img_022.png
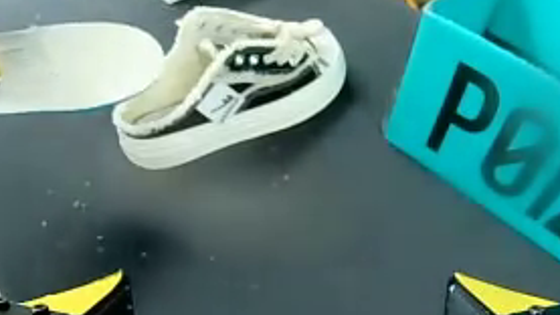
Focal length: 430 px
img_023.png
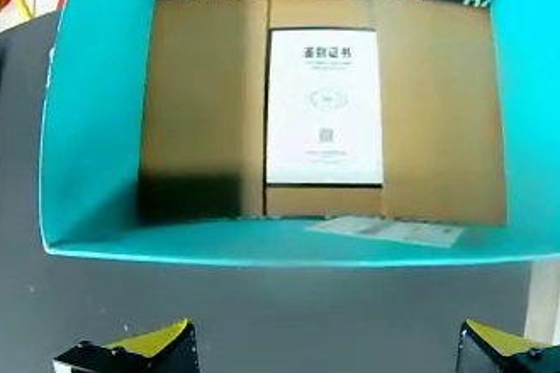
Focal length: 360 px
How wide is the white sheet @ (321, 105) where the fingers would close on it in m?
0.112
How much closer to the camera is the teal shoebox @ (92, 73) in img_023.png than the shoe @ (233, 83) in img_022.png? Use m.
0.145
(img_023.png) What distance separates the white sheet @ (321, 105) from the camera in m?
0.345
